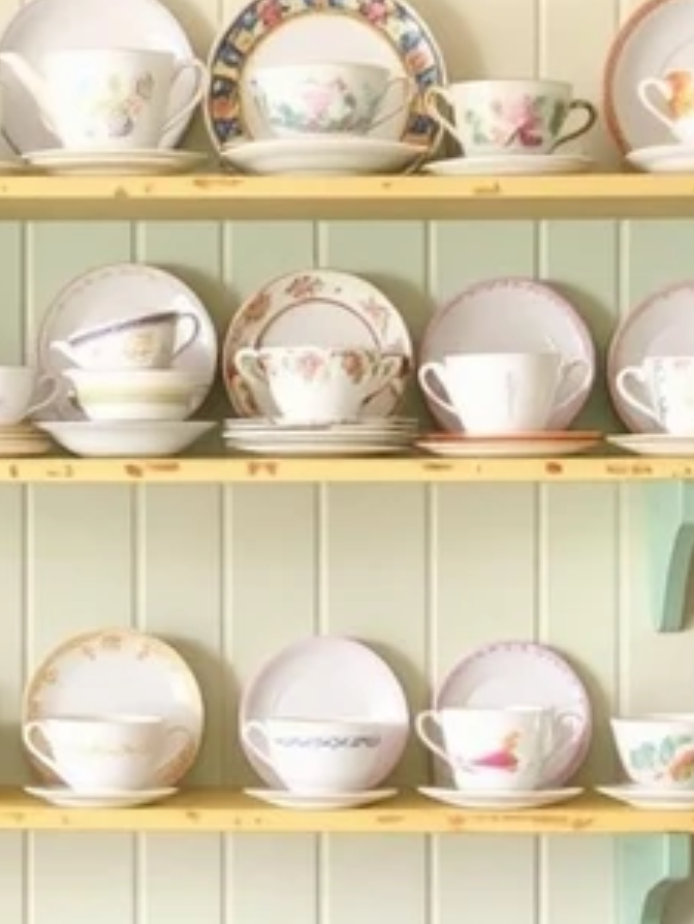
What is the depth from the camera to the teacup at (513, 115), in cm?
238.5
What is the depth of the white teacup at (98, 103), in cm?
237.7
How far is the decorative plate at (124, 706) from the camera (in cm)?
258.4
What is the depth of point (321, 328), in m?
2.570
